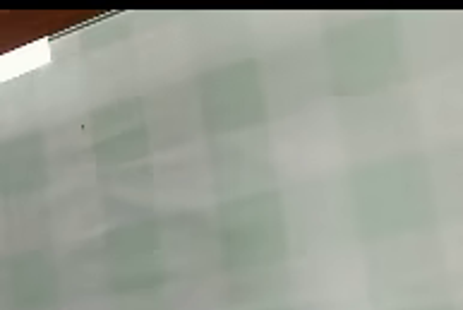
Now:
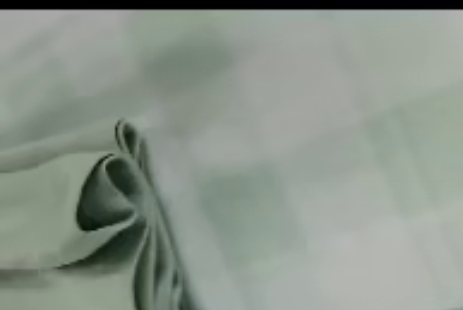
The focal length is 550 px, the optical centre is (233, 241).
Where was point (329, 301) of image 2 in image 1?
out of view
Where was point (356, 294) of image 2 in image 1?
out of view
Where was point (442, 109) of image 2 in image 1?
out of view
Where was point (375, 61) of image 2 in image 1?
out of view
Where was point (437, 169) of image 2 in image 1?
out of view
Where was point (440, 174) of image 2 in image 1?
out of view
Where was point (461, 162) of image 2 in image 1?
out of view
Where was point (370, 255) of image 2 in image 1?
out of view
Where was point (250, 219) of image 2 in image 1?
out of view
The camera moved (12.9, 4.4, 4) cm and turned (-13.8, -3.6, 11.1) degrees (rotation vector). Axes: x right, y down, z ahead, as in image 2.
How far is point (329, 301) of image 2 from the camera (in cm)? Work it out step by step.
Match in image 1: out of view, so can't triangulate
Depth: about 25.5 cm
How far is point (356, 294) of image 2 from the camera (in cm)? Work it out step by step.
Match in image 1: out of view, so can't triangulate
Depth: about 25.0 cm
